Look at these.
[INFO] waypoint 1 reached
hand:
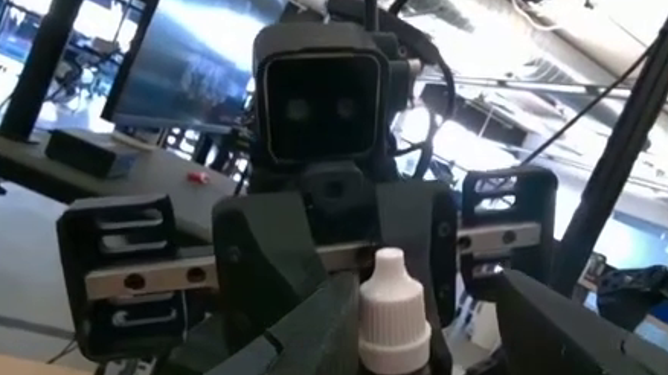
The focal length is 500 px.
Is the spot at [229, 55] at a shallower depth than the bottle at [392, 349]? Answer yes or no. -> No
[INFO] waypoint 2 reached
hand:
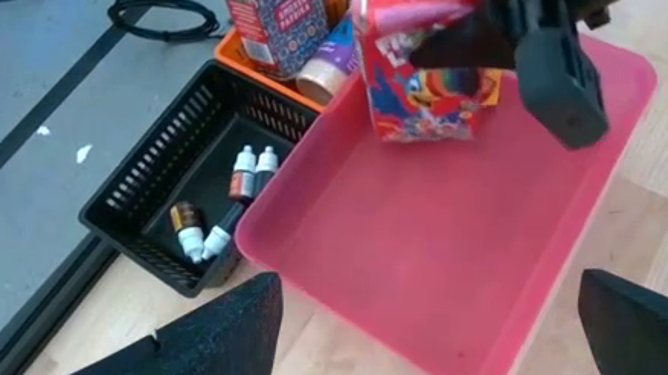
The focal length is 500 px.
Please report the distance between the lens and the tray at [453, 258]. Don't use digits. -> Thirty-five centimetres
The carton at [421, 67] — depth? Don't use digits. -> Twenty-nine centimetres
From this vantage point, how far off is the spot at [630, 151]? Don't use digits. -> Thirty-six centimetres
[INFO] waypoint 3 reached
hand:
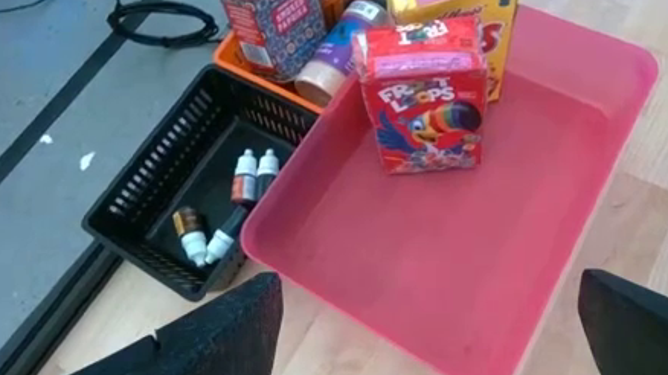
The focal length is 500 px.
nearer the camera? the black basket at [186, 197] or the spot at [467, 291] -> The spot at [467, 291]
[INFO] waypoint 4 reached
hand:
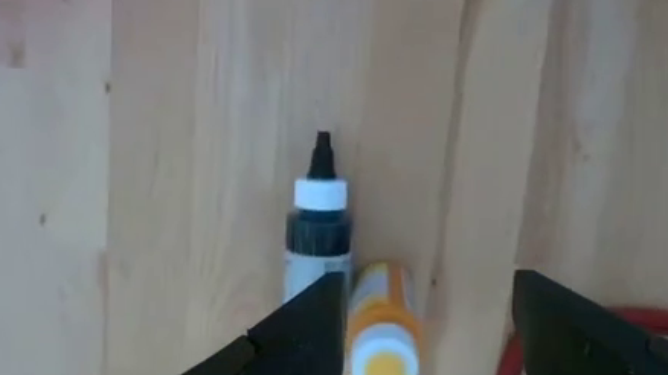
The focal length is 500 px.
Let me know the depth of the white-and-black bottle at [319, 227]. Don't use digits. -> Twenty-five centimetres
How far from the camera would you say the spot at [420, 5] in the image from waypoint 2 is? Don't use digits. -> Twenty-six centimetres
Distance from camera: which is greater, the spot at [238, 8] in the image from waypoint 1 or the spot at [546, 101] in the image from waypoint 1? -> The spot at [546, 101] in the image from waypoint 1
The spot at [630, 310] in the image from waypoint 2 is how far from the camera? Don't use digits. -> Eight centimetres
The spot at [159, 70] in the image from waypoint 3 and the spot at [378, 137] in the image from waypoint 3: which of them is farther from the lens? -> The spot at [159, 70] in the image from waypoint 3
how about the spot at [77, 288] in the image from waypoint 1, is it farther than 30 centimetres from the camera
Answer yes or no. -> No
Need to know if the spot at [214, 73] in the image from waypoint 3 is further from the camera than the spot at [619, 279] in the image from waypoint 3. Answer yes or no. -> Yes
